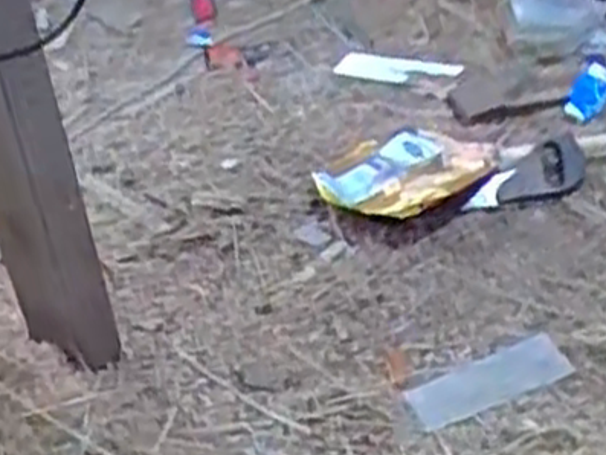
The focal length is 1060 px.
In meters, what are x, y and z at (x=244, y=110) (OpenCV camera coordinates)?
(-0.103, -0.208, 1.903)

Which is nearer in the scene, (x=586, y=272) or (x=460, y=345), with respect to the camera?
(x=460, y=345)

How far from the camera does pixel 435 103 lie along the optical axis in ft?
6.12

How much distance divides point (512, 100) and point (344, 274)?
0.55 m

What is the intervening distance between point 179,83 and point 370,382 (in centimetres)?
87.3

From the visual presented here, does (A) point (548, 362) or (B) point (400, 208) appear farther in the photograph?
(B) point (400, 208)

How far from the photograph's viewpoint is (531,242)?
1.58 m

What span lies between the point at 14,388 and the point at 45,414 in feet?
0.18

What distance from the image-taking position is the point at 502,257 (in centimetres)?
155.7

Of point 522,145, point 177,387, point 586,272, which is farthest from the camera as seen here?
point 522,145

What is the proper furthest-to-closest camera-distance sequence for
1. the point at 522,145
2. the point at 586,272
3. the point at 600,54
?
the point at 600,54
the point at 522,145
the point at 586,272

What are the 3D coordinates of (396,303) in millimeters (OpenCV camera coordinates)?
(129, 105, 1471)

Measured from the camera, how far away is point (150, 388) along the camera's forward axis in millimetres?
1293

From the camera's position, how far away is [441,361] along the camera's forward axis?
4.481 feet

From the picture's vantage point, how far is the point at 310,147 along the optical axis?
1862 mm

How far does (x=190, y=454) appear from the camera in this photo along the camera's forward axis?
120.7cm

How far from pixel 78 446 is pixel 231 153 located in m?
0.71

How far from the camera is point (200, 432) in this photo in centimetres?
124.8

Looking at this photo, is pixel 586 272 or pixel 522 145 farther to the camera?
pixel 522 145

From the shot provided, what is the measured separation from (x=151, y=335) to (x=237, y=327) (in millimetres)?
113

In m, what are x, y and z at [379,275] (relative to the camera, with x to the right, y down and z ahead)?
(0.108, 0.068, 1.504)

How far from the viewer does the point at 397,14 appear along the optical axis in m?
2.18

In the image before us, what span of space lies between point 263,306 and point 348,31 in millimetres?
718
